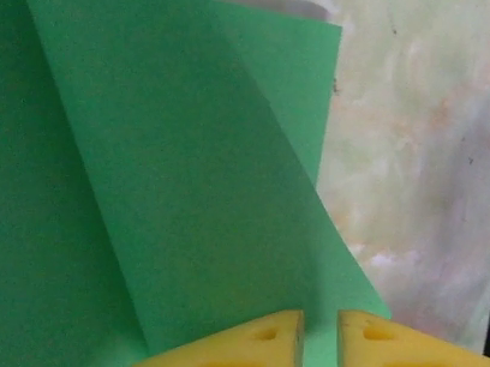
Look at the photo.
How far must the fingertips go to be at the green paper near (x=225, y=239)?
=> 27 mm
